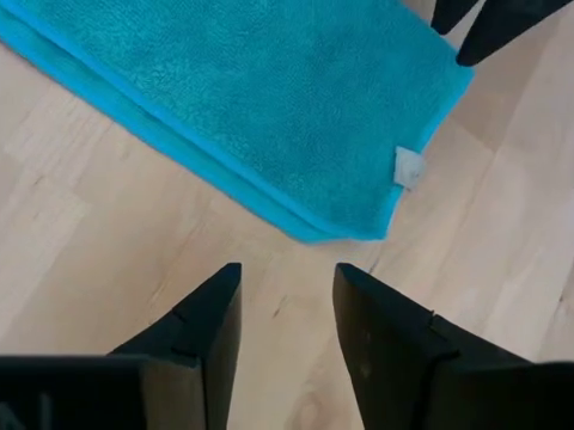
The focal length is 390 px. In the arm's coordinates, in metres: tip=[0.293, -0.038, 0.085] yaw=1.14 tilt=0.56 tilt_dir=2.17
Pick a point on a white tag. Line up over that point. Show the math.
White tag: at (409, 167)
Where the gripper would land: (216, 278)
Error right in the image ≈ 0.115 m
Error up in the image ≈ 0.065 m
Image right, in the arm's axes = (cos(yaw), sin(yaw)) = (cos(1.14), sin(1.14)) = (0.418, 0.909)
Image up, in the arm's axes = (-sin(yaw), cos(yaw)) = (-0.909, 0.418)
Move = error right × image right + error up × image up = 0.115 × (0.418, 0.909) + 0.065 × (-0.909, 0.418) = (-0.011, 0.132) m
Target = tip + move = (0.293, -0.038) + (-0.011, 0.132) = (0.282, 0.094) m
Distance to move = √((-0.011)² + 0.132²) = 0.132 m
Lined up to begin with (within 0.02 m)? 0.132 ≥ 0.02, so no
